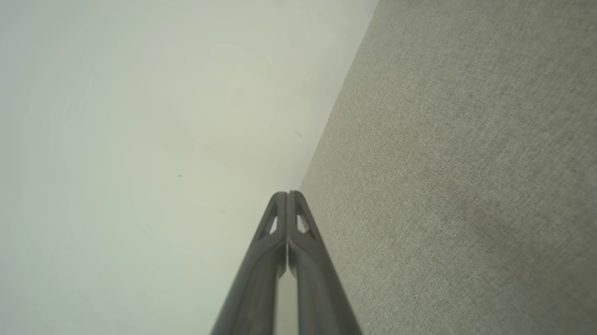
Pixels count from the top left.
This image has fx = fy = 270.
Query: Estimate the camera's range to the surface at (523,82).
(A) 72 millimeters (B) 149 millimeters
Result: (B) 149 millimeters
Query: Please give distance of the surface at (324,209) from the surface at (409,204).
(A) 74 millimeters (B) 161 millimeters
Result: (B) 161 millimeters
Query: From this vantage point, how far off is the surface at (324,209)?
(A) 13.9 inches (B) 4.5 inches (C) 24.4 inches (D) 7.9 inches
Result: (A) 13.9 inches
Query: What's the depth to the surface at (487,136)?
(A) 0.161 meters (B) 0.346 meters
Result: (A) 0.161 meters
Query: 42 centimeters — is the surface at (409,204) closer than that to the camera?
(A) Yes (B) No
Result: (A) Yes
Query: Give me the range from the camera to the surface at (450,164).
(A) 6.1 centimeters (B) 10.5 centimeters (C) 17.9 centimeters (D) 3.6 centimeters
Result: (C) 17.9 centimeters
